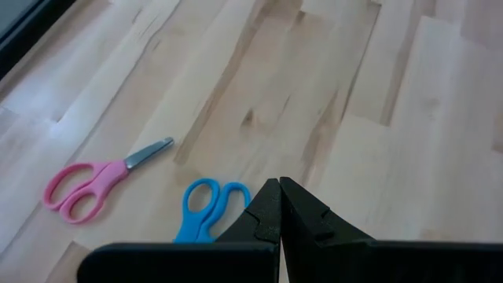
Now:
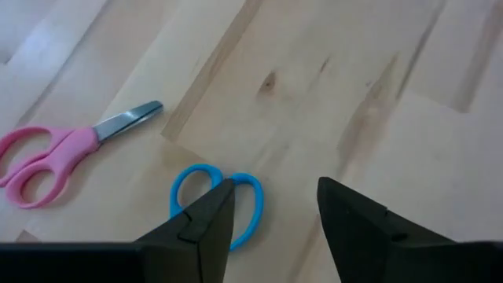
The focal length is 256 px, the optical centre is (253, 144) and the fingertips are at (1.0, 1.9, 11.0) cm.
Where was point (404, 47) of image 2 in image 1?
[341, 84]
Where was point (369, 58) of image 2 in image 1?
[318, 94]
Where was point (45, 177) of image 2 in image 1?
[88, 199]
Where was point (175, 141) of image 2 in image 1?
[184, 164]
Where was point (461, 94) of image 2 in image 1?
[385, 113]
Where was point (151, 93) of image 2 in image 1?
[165, 131]
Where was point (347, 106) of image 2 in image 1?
[306, 128]
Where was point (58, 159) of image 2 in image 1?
[99, 184]
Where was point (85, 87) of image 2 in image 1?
[116, 132]
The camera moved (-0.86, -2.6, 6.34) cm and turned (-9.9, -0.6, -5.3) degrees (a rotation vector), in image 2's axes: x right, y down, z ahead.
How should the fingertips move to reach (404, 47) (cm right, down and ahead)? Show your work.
Same point in image 1: (341, 84)
Lens distortion: small
With the camera's turn undone = (341, 84) rotated by (9.9, 0.6, 5.3) degrees = (357, 44)
Shift in x = 357 - 404 = -47 px
Pixels from centre = 357 - 253 = 104 px
Depth = (focal length * move right - pixels from centre * move ahead) / shift = (256 * (-0.86) - 104 * 6.34) / (-47) = (-220.16 - 659.36) / (-47) = -879.52 / (-47) = 18.7 cm
Right of the camera: about 11.2 cm
Down from the camera: about -7.2 cm
From the fingertips = (right, down, depth) - fingertips = (11.2, -7.2, 18.7) - (1.0, 1.9, 11.0) = (10.2, -9.1, 7.7) cm
Between the fingers? no
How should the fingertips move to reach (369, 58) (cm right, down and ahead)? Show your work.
Same point in image 1: (318, 94)
Lens distortion: small
With the camera's turn undone = (318, 94) rotated by (9.9, 0.6, 5.3) degrees = (331, 53)
Shift in x = 331 - 369 = -38 px
Pixels from centre = 331 - 253 = 78 px
Depth = (focal length * move right - pixels from centre * move ahead) / shift = (256 * (-0.86) - 78 * 6.34) / (-38) = (-220.16 - 494.52) / (-38) = -714.68 / (-38) = 18.8 cm
Right of the camera = (x - centre x) * depth / focal length = (369 - 253) * 18.8 / 256 = 8.5 cm
Down from the camera = (y - centre y) * depth / focal length = (58 - 144) * 18.8 / 256 = -6.3 cm
From the fingertips = (right, down, depth) - fingertips = (8.5, -6.3, 18.8) - (1.0, 1.9, 11.0) = (7.5, -8.2, 7.8) cm
Between the fingers? no
